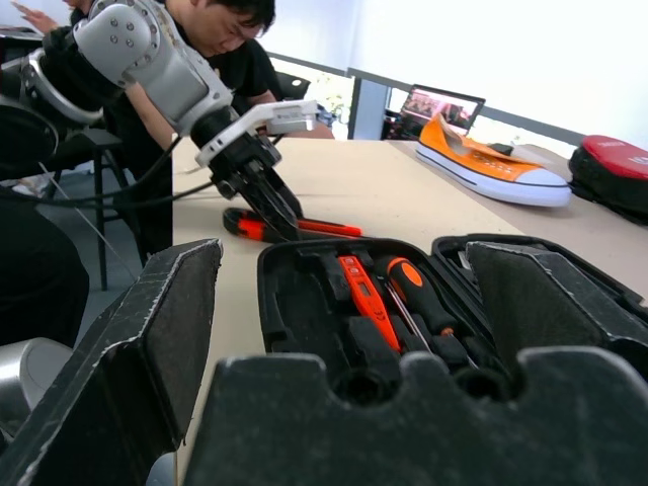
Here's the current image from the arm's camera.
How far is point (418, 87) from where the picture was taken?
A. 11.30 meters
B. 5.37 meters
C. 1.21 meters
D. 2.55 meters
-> C
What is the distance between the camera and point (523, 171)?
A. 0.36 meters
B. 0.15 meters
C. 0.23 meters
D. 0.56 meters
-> D
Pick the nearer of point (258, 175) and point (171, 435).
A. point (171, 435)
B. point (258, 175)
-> A
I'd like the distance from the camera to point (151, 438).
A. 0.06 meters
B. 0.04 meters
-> A
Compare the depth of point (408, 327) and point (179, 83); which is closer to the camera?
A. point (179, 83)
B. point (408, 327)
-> B
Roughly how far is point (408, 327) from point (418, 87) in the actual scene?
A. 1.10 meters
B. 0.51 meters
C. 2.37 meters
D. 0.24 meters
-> A
